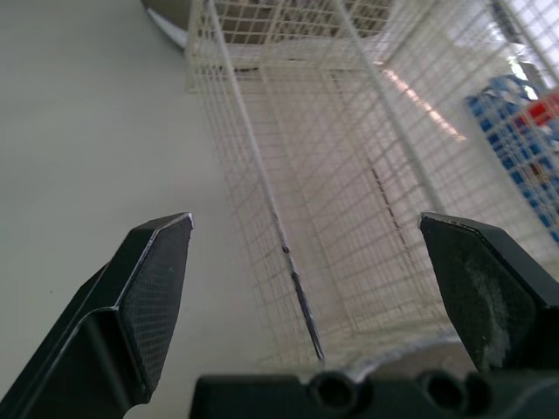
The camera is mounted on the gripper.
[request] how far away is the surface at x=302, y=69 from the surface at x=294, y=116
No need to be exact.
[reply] Approx. 0.06 meters
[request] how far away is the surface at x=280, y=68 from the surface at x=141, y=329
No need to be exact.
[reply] Approx. 0.32 meters
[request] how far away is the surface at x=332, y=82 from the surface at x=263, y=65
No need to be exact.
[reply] Approx. 0.08 meters
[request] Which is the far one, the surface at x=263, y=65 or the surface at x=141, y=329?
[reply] The surface at x=263, y=65
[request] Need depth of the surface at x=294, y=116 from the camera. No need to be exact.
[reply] Approx. 0.33 meters
